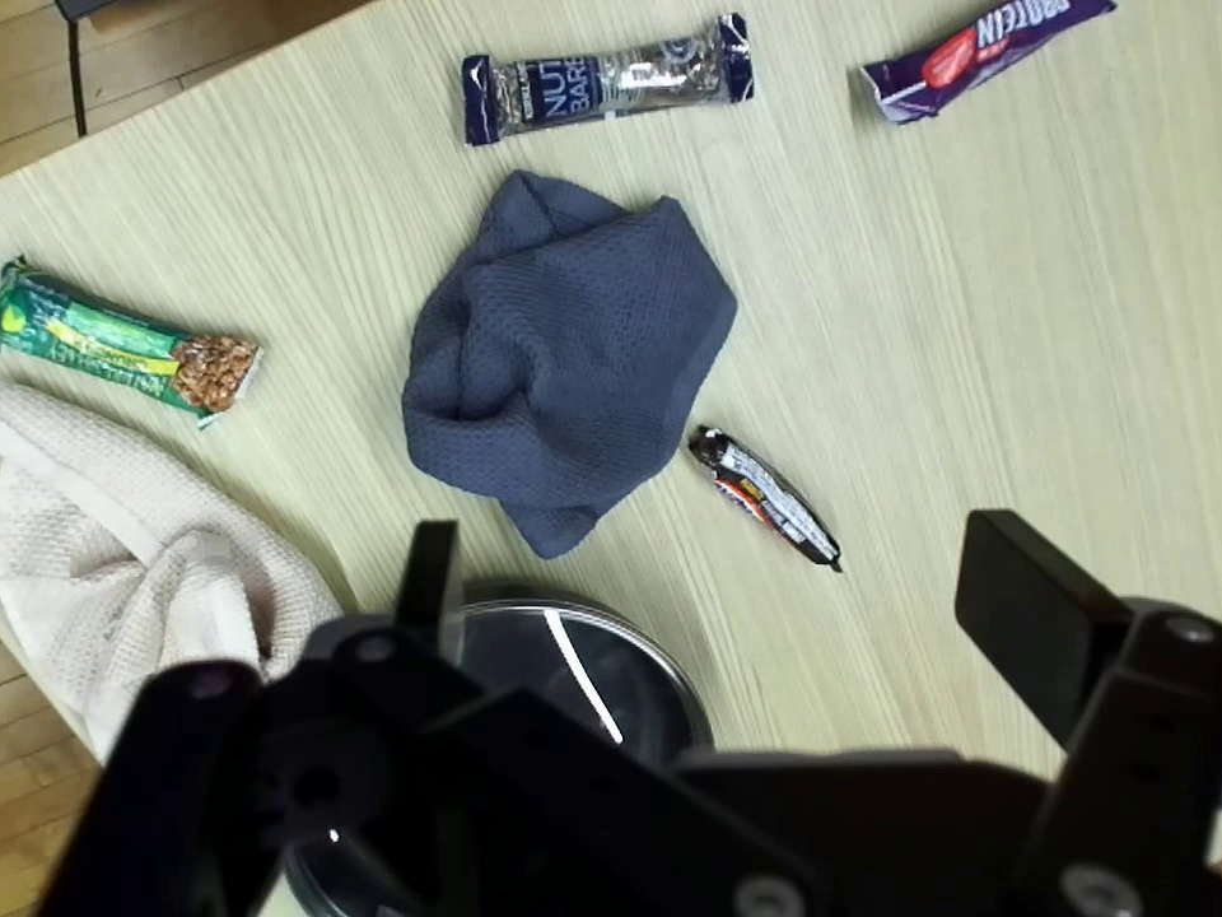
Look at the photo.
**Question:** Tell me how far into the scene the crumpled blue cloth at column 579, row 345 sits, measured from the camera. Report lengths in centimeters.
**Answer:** 52.5 cm

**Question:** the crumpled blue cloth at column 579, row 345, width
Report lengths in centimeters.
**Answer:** 17.8 cm

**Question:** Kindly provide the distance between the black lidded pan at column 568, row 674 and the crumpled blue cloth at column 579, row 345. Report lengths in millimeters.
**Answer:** 238 mm

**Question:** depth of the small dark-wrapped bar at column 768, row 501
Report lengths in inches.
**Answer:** 23.6 in

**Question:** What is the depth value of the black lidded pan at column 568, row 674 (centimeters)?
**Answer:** 63.7 cm

